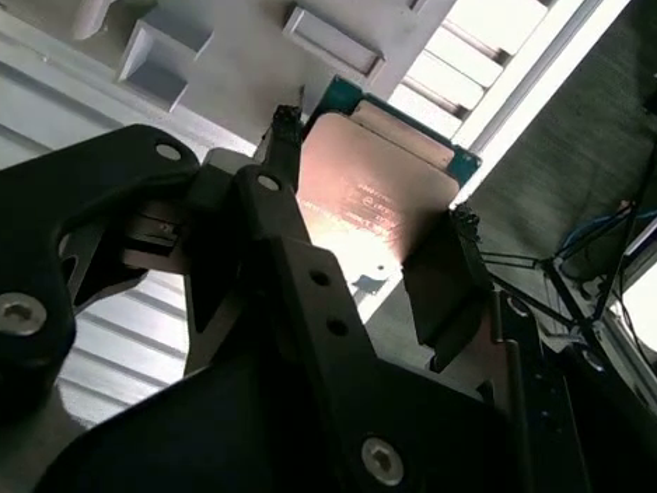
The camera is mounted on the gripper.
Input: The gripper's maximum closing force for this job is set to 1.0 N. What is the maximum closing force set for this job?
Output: The maximum closing force is set to 1.0 N.
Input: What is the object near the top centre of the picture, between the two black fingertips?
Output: It is a computer processor with a metal lid and a green edge.
Input: How far off is the cpu located at (x=369, y=209) from whoever took this picture (centimeters)?
Output: Roughly 14.7cm from the viewpoint.
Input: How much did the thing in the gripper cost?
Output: Can't tell from the photo.
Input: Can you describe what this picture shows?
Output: A black robotic gripper holds a computer processor above a grey surface with raised and recessed shapes, with ridged pale panels and some cables around it.
Input: camera to pixel (x=192, y=139) distance pls
I need it in centimeters.
Output: The camera is 35.4cm from pixel (x=192, y=139).
